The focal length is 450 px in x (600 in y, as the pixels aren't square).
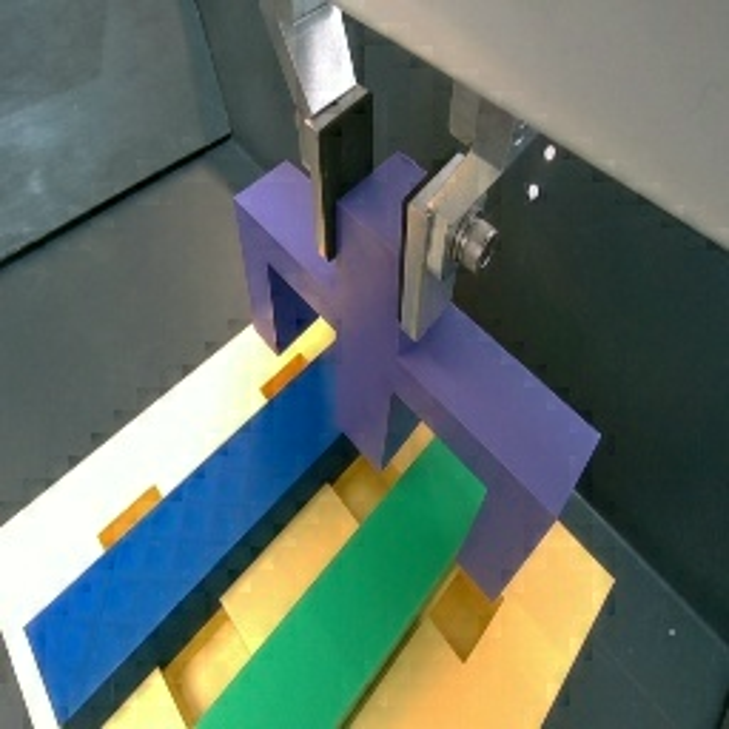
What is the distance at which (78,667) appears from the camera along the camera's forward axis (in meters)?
0.173

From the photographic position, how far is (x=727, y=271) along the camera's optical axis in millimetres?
213

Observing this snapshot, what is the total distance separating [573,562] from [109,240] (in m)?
0.411

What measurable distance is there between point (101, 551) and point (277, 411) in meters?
0.102

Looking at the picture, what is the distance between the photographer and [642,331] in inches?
9.86

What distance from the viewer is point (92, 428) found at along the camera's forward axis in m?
0.312

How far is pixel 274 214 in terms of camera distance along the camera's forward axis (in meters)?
0.190

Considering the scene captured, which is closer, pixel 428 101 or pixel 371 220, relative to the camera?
pixel 371 220

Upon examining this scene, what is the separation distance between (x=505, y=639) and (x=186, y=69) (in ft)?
1.558

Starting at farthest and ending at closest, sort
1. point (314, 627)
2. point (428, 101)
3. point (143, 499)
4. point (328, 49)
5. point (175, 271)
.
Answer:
1. point (175, 271)
2. point (428, 101)
3. point (143, 499)
4. point (314, 627)
5. point (328, 49)

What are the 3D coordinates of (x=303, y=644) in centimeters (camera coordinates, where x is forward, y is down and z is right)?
(18.1, 8.6, -2.2)

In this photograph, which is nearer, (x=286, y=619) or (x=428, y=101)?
(x=286, y=619)

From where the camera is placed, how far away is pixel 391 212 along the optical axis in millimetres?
141

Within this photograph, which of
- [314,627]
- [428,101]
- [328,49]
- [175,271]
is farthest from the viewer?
[175,271]

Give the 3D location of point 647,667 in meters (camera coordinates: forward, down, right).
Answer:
(0.254, 0.132, 0.168)

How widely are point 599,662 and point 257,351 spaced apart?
24.6 centimetres

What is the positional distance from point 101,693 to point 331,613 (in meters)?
0.093

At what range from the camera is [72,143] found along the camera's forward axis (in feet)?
1.327

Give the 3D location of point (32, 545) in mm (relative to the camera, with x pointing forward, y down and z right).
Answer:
(220, 68, -162)

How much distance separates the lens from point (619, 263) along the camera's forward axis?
0.249 metres

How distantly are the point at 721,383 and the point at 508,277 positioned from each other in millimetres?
124

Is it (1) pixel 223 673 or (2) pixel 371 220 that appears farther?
(1) pixel 223 673

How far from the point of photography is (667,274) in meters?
0.233
